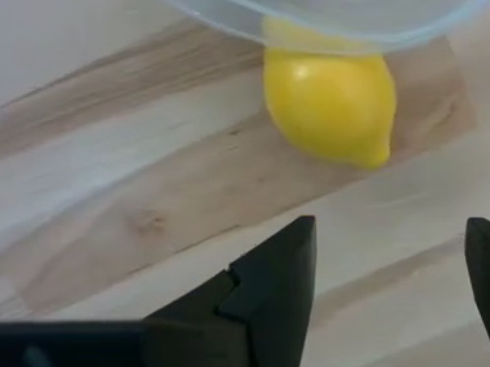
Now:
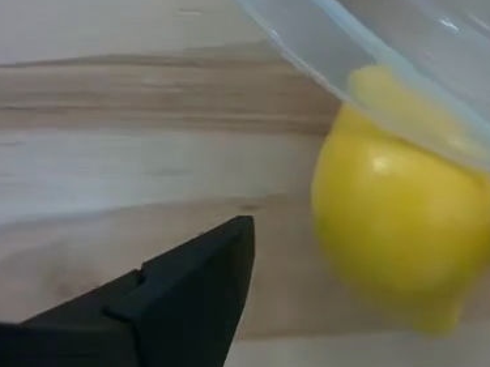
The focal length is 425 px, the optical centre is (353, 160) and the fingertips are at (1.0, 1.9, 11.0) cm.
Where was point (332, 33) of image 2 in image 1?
[227, 4]
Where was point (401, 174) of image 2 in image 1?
[317, 75]
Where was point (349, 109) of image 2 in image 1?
[268, 45]
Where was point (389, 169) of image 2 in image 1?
[308, 74]
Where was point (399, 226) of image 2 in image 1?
[325, 108]
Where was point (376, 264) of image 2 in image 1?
[322, 135]
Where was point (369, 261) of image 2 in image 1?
[317, 136]
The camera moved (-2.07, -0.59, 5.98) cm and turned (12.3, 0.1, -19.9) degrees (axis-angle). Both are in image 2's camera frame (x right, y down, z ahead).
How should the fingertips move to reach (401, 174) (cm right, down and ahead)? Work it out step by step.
In image 1: (317, 75)
Lens distortion: small
With the camera's turn undone = (317, 75) rotated by (-12.3, -0.1, 19.9) degrees = (332, 158)
Disparity in x = 332 - 401 = -69 px
Pixels from centre = 332 - 353 = -21 px
Depth = (focal length · move right - pixels from centre · move ahead) / disparity = (425 · (-2.07) - (-21) · 5.98) / (-69) = (-879.75 - (-125.58)) / (-69) = -754.17 / (-69) = 10.9 cm
Right of the camera = (x - centre x) · depth / focal length = (401 - 353) · 10.9 / 425 = 1.2 cm
Down from the camera = (y - centre y) · depth / focal length = (174 - 160) · 10.9 / 425 = 0.4 cm
From the fingertips = (right, down, depth) - fingertips = (1.2, 0.4, 10.9) - (1.0, 1.9, 11.0) = (0.2, -1.5, -0.1) cm
Between the fingers? maybe
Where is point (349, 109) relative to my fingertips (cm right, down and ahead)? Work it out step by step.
In image 1: (268, 45)
Lens distortion: small
With the camera's turn undone = (268, 45) rotated by (-12.3, -0.1, 19.9) degrees = (298, 116)
Disparity in x = 298 - 349 = -51 px
Pixels from centre = 298 - 353 = -55 px
Depth = (focal length · move right - pixels from centre · move ahead) / disparity = (425 · (-2.07) - (-55) · 5.98) / (-51) = (-879.75 - (-328.9)) / (-51) = -550.85 / (-51) = 10.8 cm
Right of the camera = (x - centre x) · depth / focal length = (349 - 353) · 10.8 / 425 = -0.1 cm
Down from the camera = (y - centre y) · depth / focal length = (109 - 160) · 10.8 / 425 = -1.3 cm
From the fingertips = (right, down, depth) - fingertips = (-0.1, -1.3, 10.8) - (1.0, 1.9, 11.0) = (-1.1, -3.2, -0.2) cm
Between the fingers? no
